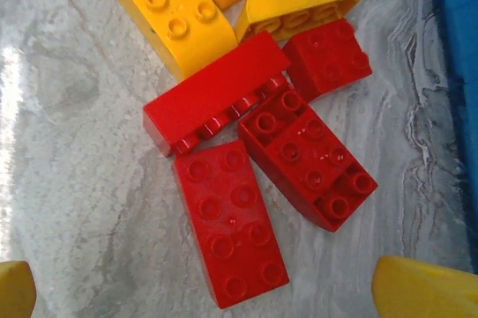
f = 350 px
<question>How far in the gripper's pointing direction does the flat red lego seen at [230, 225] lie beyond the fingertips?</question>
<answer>1.8 inches</answer>
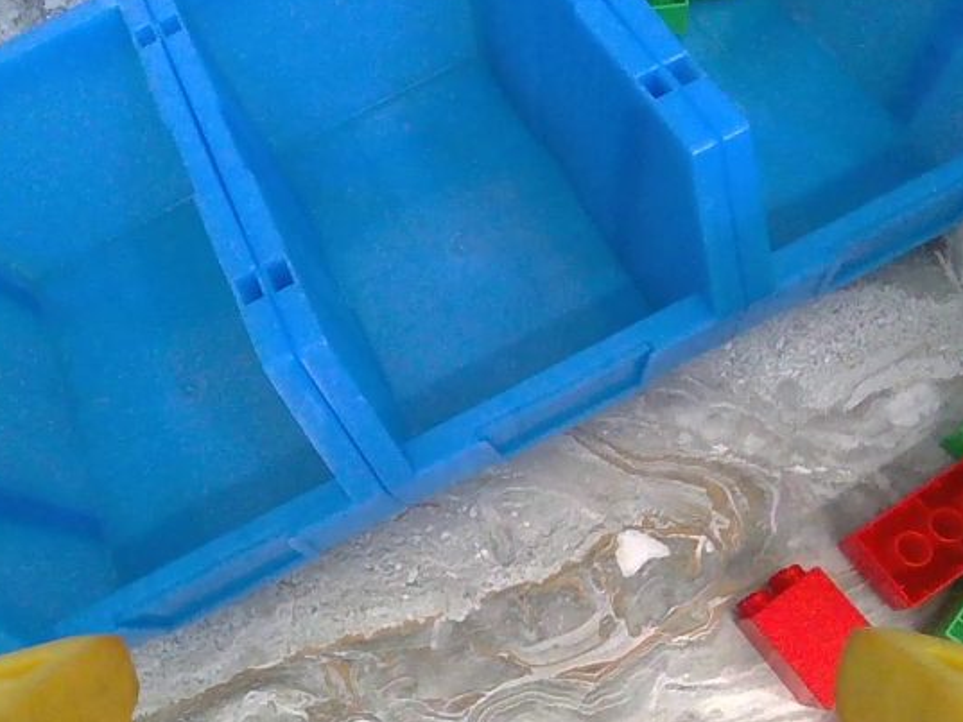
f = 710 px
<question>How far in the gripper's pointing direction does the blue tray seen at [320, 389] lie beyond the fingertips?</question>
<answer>5.3 inches</answer>
